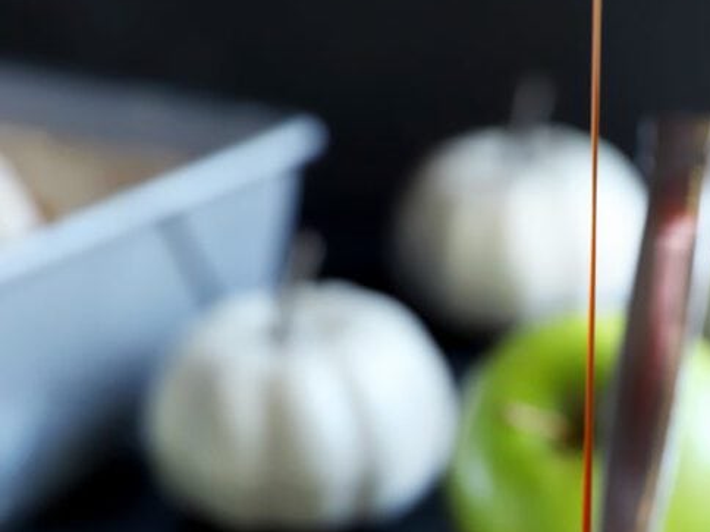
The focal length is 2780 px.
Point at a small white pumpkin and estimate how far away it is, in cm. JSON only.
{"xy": [302, 411], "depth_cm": 65.5}
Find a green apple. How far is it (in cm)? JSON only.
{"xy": [547, 465], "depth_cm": 61.6}
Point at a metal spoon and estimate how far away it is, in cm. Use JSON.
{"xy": [654, 370], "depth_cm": 49.6}
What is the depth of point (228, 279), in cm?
73.6
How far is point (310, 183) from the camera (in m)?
0.88
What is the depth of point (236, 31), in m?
0.85
